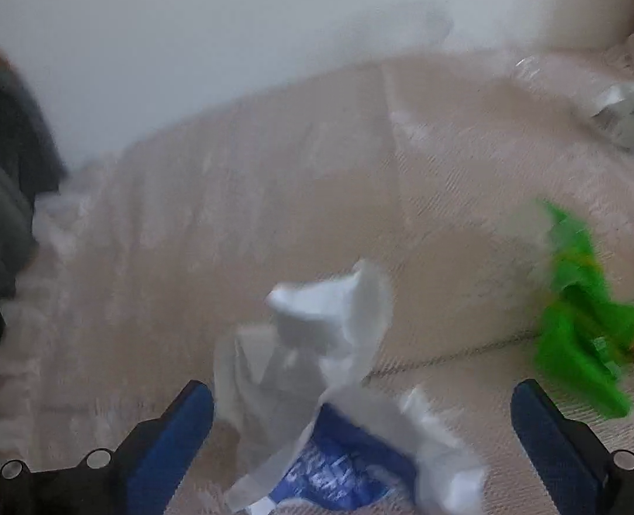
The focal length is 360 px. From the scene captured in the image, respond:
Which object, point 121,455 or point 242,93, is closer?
point 121,455

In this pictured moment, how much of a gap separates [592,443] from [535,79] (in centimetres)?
30.4

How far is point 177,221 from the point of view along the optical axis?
0.253 meters

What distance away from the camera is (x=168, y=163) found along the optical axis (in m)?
0.307

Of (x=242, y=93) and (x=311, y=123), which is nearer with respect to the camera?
(x=311, y=123)

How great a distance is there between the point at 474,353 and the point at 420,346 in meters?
0.025

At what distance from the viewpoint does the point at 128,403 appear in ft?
0.587

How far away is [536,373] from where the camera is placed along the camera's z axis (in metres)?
0.131

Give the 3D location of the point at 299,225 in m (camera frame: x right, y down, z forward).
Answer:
(-0.010, -0.019, 0.214)

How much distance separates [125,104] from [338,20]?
238 mm

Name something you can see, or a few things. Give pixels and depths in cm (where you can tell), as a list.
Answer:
- green wrapper [584,331]: 10.7 cm
- lace tablecloth [257,202]
- white-and-blue wrapper [338,395]

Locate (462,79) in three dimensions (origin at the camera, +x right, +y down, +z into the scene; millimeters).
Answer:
(119, -155, 265)

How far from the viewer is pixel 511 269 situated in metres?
0.161

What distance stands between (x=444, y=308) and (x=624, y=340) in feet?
0.280

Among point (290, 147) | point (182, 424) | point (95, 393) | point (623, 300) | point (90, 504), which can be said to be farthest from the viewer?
point (290, 147)

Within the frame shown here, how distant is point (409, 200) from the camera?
0.202m

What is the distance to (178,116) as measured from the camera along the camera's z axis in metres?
0.353

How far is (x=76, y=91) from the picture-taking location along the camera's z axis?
0.999ft
